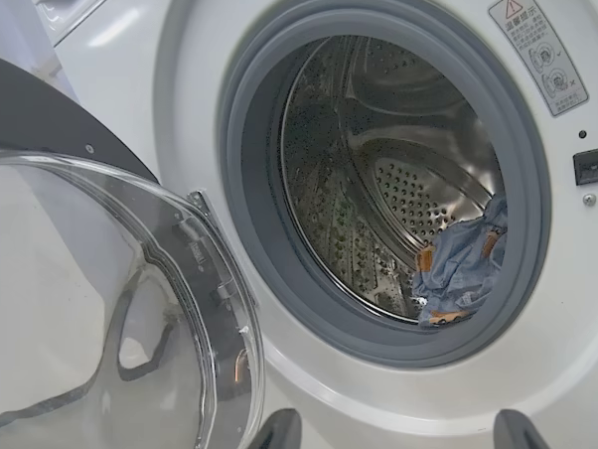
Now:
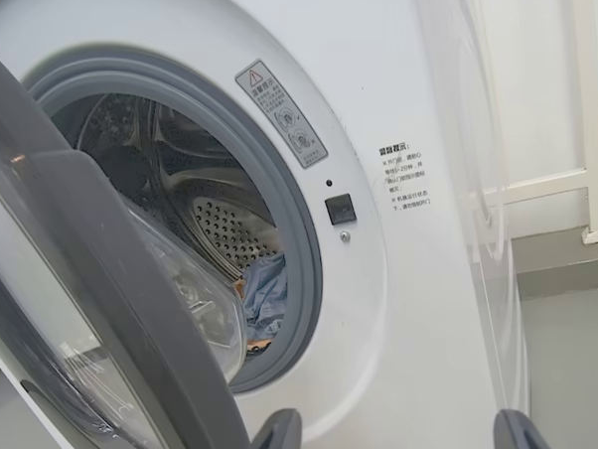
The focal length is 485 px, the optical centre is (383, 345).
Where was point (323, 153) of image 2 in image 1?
[582, 97]
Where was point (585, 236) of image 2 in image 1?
out of view
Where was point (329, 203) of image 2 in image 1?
[578, 158]
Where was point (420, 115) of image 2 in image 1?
out of view
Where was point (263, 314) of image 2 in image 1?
[453, 285]
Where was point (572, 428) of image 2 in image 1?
out of view
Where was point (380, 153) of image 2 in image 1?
out of view
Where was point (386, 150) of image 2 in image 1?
out of view
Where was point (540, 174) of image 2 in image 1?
out of view
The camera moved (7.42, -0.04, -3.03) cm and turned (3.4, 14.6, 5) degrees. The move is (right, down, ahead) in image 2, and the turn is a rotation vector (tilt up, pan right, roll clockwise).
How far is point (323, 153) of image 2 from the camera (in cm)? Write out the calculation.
Same point in image 1: (582, 97)
Lens distortion: small
Without the rotation = (582, 97) rotated by (-3.4, -14.6, -5) degrees = (427, 136)
Shift in x = 427 - 323 = 104 px
Pixels from centre = 427 - 383 = 44 px
Depth = (focal length · move right - pixels from centre · move ahead) / shift = (485 · 7.42 - 44 · (-3.03)) / 104 = (3598.7 - (-133.32)) / 104 = 3732.02 / 104 = 35.9 cm
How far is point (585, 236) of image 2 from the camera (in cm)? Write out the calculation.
Same point in image 1: out of view, so can't triangulate
Depth ≈ 106.0 cm
